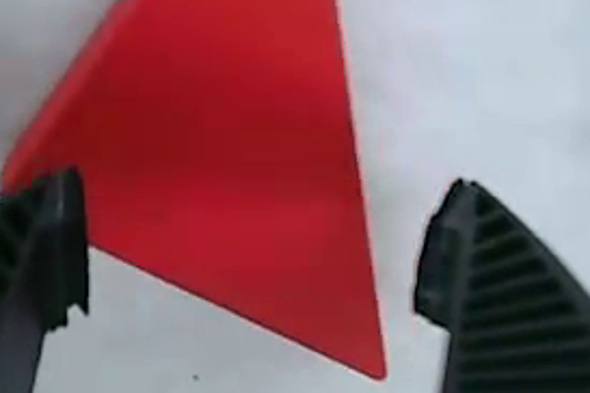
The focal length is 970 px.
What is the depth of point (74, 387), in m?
0.17
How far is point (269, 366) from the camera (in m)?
0.17
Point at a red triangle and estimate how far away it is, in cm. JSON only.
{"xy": [234, 98], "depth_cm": 12.1}
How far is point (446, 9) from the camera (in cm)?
12.8
